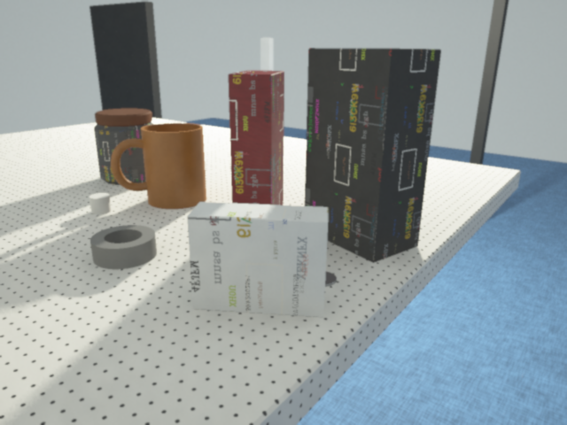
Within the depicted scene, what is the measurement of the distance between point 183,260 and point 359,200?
162 mm

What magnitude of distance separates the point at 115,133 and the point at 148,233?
237 millimetres

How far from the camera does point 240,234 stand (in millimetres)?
300

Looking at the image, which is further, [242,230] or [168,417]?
[242,230]

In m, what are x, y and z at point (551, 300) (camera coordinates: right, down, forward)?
(1.081, 0.356, 1.834)

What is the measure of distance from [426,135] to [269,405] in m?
0.263

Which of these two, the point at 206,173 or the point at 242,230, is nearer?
the point at 242,230

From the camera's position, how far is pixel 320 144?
0.423 meters

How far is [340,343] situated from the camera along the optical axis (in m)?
0.290

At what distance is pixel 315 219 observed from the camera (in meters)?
0.295

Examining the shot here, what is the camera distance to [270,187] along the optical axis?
0.446 m

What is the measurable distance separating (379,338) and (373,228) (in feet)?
4.233

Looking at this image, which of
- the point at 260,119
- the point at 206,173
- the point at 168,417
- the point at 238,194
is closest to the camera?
the point at 168,417

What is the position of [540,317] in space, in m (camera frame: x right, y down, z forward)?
(0.972, 0.396, 1.716)

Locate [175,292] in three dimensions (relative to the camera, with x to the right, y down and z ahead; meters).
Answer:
(-0.082, 0.061, 0.346)

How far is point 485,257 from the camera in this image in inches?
87.22

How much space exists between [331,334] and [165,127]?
1.194 ft

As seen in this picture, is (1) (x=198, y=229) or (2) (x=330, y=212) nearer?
(1) (x=198, y=229)

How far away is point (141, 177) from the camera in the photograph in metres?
0.616

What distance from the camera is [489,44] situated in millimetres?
2225

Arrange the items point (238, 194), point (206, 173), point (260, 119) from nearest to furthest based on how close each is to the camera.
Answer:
point (260, 119) → point (238, 194) → point (206, 173)

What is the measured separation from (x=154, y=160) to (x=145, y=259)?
0.512ft

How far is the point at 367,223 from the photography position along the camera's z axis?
0.393 meters
